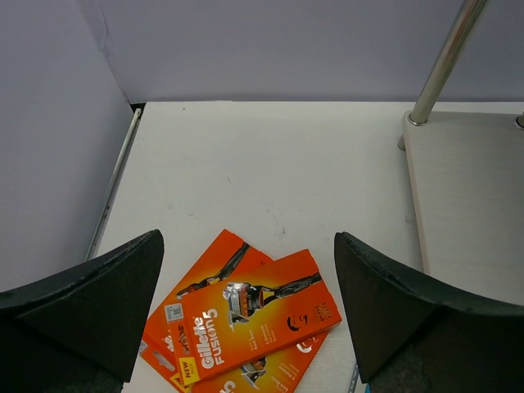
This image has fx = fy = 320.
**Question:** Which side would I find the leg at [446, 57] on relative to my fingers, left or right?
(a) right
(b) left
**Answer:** a

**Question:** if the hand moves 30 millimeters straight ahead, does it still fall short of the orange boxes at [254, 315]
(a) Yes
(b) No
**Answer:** a

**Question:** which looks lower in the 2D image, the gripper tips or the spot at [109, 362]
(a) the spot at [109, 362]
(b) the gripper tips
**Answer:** a

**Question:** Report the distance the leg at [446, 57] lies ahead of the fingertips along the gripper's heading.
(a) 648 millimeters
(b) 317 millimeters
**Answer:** b

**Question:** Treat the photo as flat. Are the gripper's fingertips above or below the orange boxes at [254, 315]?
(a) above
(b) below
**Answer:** a

